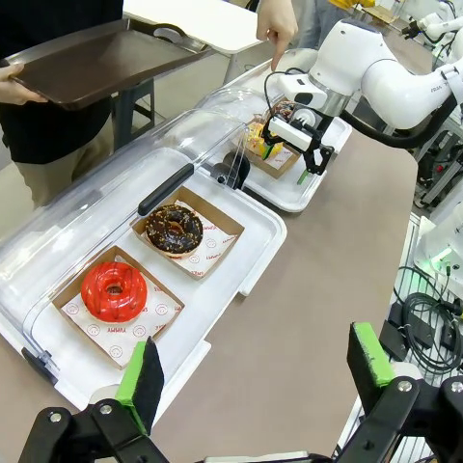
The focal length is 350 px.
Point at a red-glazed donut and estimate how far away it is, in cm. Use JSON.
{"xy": [114, 289], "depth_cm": 49.8}
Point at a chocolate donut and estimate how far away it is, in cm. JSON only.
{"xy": [175, 231], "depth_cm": 58.9}
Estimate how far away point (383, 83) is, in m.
0.465
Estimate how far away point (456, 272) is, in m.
1.006
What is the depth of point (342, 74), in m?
0.504
